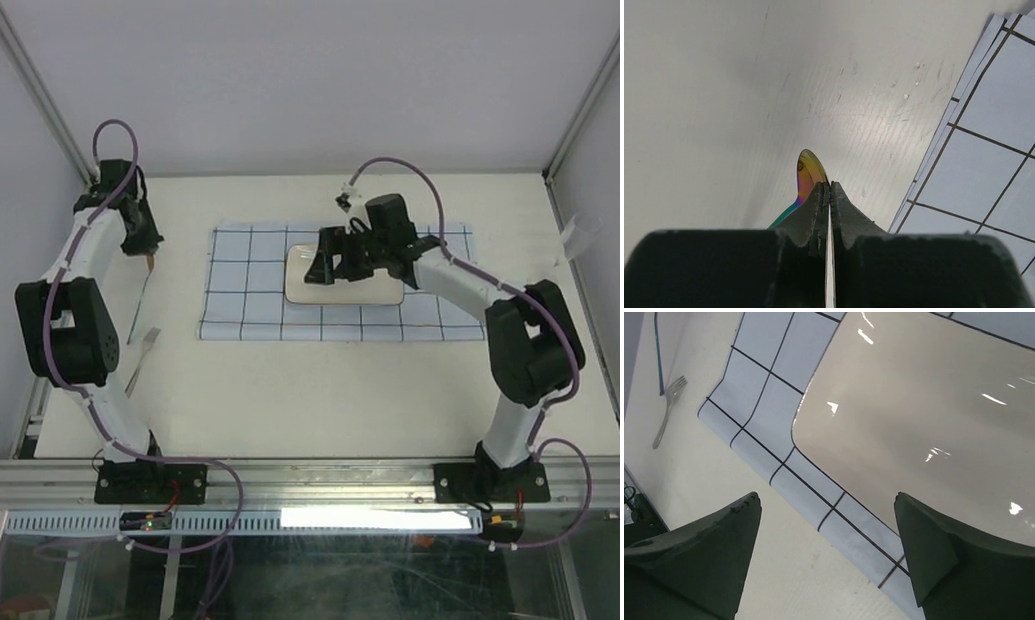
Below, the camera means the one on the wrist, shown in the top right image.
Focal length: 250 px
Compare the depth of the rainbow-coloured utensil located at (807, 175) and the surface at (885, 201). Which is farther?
the surface at (885, 201)
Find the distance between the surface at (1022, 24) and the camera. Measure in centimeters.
19.5 cm
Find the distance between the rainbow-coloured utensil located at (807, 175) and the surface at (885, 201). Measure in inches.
4.6 in
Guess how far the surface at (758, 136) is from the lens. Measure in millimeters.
223 mm
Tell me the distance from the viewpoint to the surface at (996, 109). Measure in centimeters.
22.1 cm
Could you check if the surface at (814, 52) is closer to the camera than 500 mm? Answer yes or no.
yes
